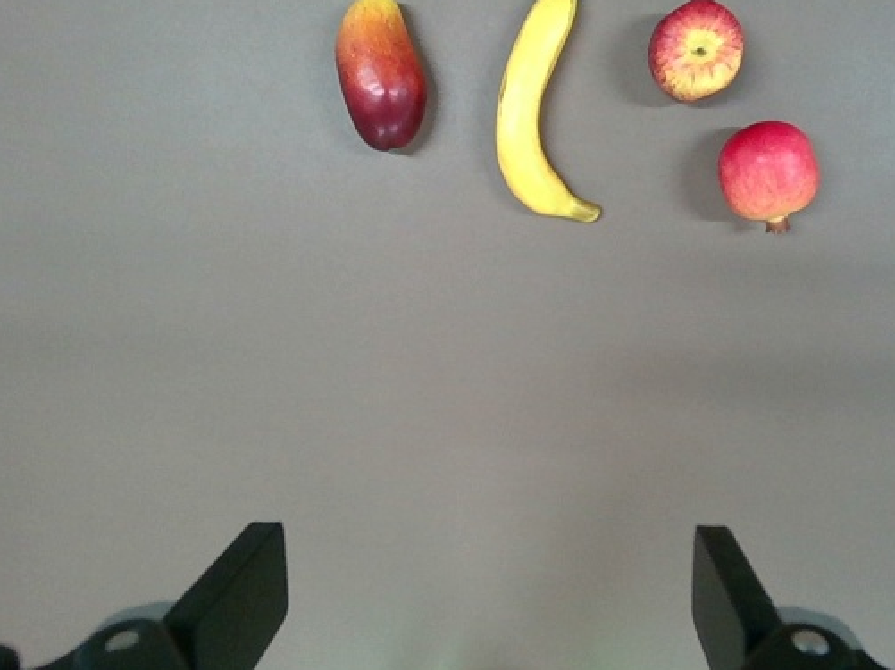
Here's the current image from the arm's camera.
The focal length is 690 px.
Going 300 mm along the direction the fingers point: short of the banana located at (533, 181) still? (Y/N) Y
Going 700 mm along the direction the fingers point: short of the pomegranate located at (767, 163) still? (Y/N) N
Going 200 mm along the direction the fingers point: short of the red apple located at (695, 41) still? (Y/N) Y
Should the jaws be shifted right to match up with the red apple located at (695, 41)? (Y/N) Y
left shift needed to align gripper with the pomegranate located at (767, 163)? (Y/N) N
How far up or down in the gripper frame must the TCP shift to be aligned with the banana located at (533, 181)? 124 mm up
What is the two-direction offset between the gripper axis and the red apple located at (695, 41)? 130 mm right; 222 mm up
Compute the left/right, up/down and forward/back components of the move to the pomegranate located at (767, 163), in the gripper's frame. 185 mm right; 133 mm up; 367 mm forward
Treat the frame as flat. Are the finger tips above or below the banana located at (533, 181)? below
